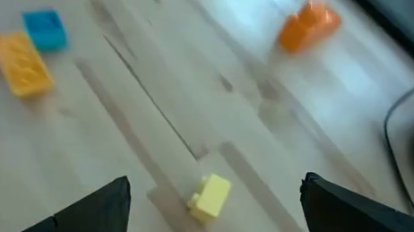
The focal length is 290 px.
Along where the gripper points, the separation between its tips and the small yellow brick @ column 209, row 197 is 0.113 m.
